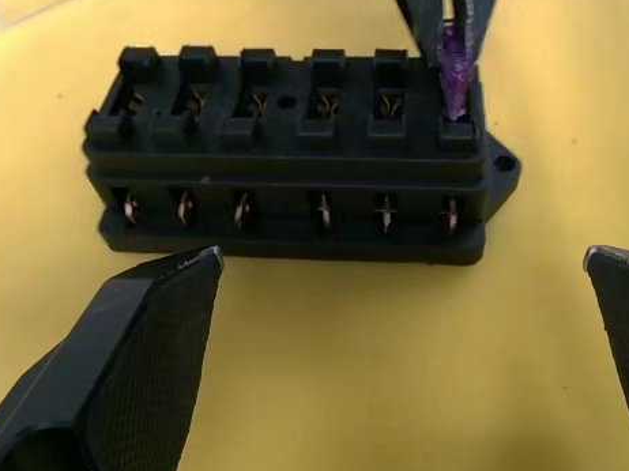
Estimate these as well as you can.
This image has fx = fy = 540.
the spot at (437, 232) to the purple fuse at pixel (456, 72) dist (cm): 4
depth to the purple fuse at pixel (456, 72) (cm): 11
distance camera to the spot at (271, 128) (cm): 12
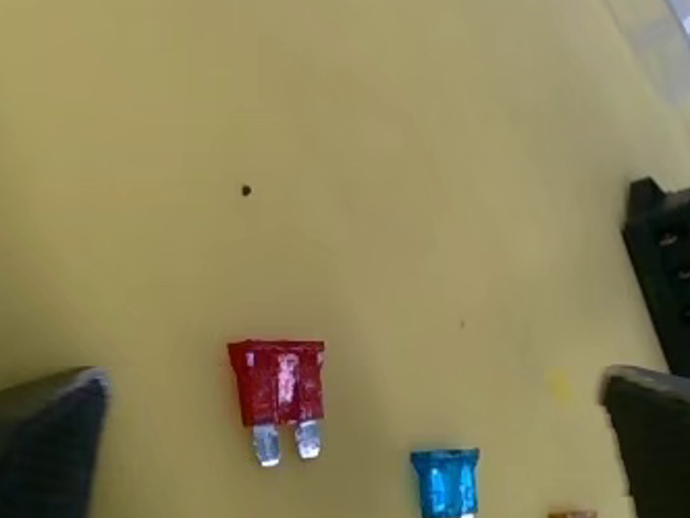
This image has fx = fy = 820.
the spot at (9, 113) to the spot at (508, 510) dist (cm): 13
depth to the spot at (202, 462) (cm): 11
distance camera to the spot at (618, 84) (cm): 35
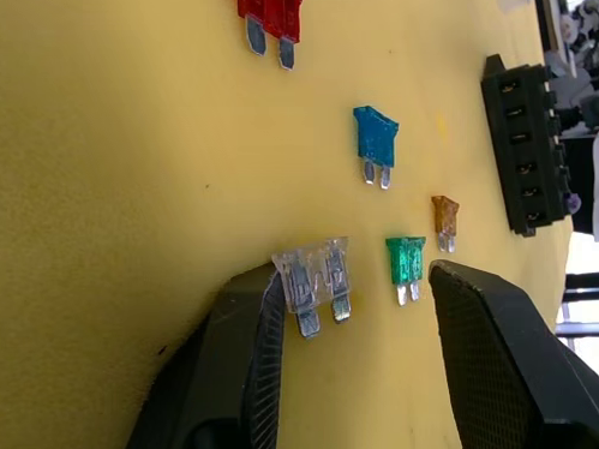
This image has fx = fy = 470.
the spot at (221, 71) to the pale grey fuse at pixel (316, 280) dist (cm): 5
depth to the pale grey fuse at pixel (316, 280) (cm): 10
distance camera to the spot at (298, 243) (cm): 10
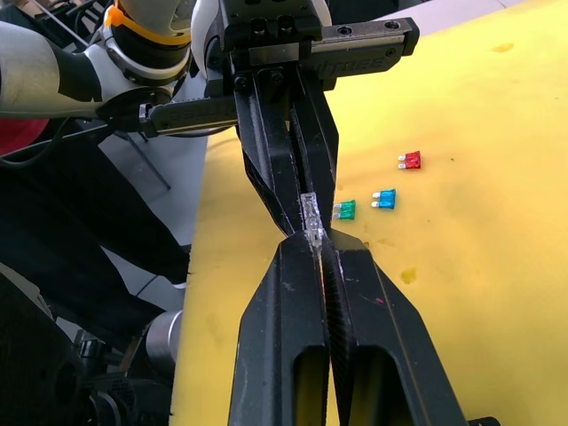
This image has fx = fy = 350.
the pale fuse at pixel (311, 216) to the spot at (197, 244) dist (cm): 25
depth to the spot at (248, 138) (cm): 12
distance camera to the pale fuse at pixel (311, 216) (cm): 10
